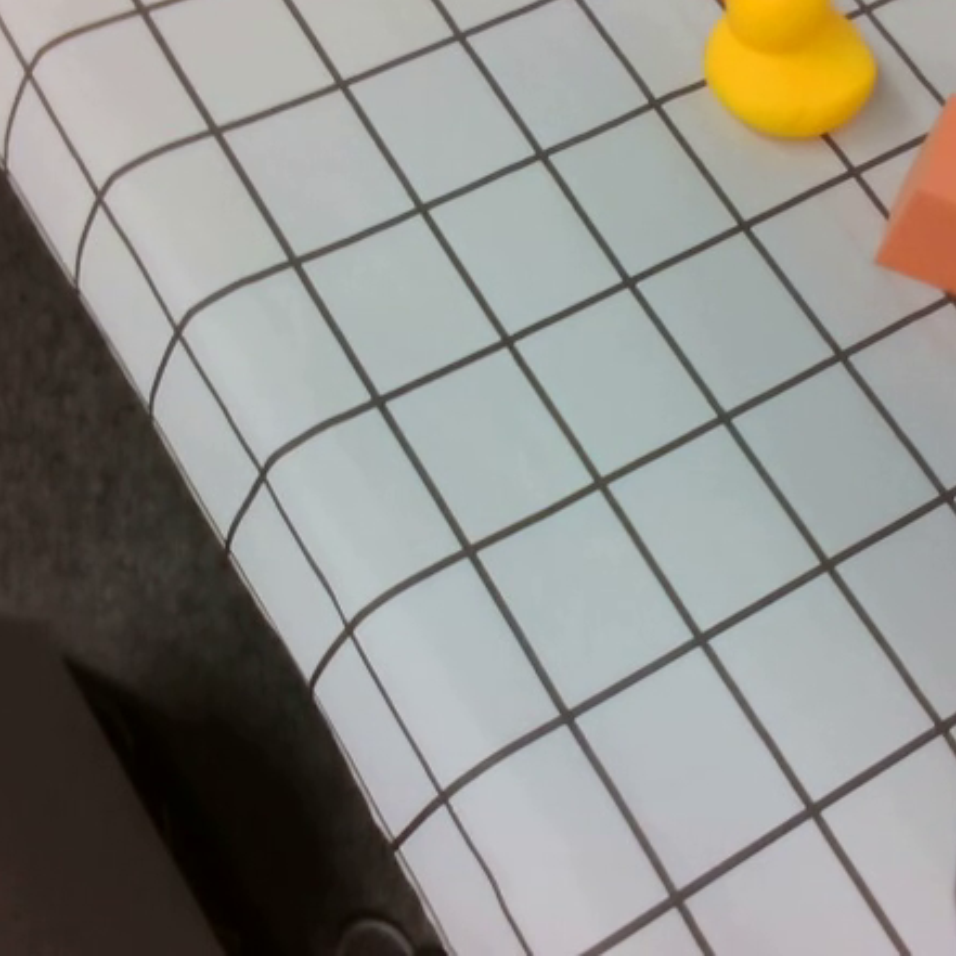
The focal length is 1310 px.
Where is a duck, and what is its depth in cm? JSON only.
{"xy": [787, 46], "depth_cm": 37.8}
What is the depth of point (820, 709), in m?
0.333
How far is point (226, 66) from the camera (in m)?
0.392
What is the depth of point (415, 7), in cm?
40.6
